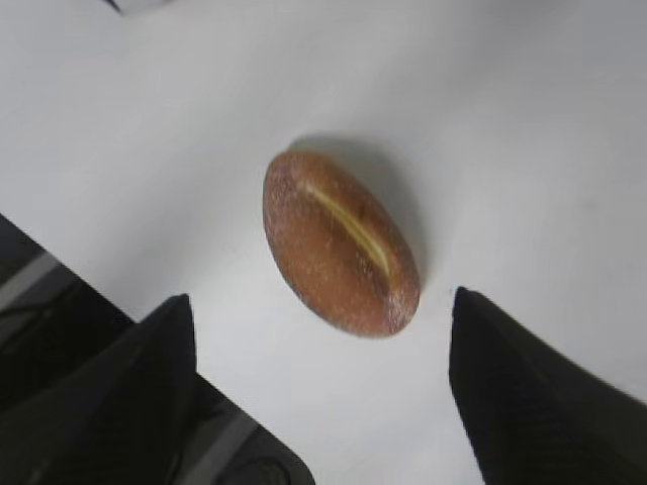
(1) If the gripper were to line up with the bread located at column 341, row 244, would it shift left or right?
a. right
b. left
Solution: a
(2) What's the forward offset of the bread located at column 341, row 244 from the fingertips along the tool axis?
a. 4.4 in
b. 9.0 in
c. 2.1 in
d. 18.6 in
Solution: a
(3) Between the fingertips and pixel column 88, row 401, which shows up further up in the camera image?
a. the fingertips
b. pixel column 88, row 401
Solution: a
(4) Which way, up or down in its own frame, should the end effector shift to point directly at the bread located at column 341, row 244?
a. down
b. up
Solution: a
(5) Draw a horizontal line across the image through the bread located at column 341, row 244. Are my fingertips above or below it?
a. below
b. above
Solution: a
